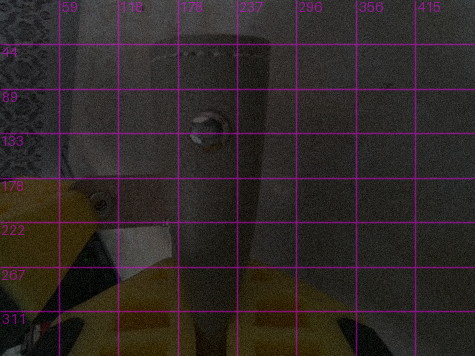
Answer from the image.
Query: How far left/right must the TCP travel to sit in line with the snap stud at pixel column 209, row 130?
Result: Left 0.001 m
